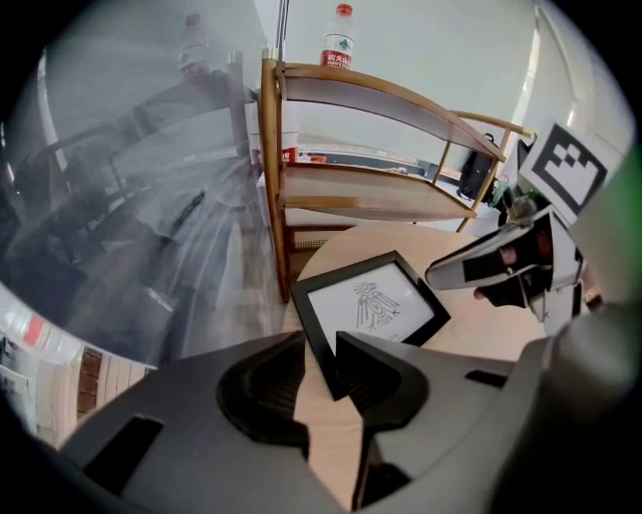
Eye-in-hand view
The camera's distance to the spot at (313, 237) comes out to 726 millimetres.
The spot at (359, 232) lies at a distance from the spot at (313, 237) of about 497 millimetres.
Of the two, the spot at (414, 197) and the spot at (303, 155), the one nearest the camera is the spot at (414, 197).
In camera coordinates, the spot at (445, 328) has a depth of 136 millimetres.
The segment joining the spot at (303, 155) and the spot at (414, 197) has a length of 525 millimetres.
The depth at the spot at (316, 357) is 126 millimetres.
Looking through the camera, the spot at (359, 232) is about 243 millimetres away.
